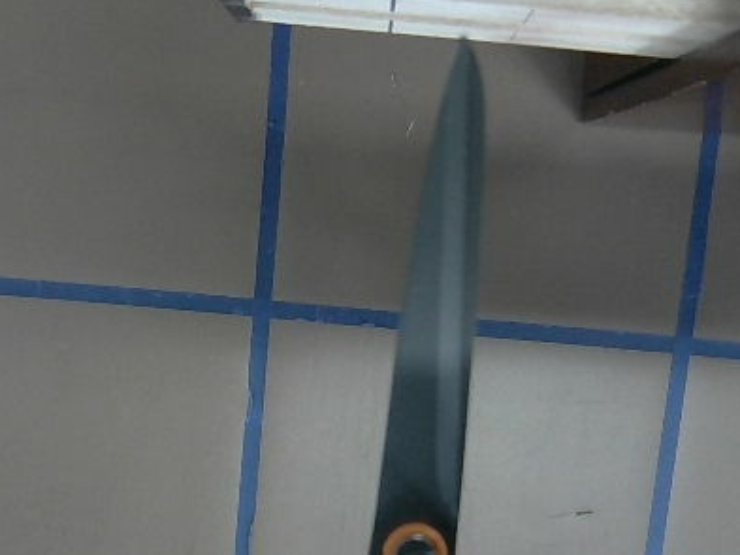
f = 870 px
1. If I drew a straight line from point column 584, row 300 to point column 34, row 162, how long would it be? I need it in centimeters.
31.1 cm
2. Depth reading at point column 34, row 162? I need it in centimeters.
46.5 cm
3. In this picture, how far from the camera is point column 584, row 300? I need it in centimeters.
49.3 cm
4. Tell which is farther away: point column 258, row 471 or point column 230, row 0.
point column 258, row 471
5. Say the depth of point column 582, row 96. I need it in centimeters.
47.9 cm
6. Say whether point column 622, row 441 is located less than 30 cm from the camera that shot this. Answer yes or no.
no
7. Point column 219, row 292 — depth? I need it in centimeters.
47.8 cm
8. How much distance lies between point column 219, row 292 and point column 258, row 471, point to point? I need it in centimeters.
10.4 cm
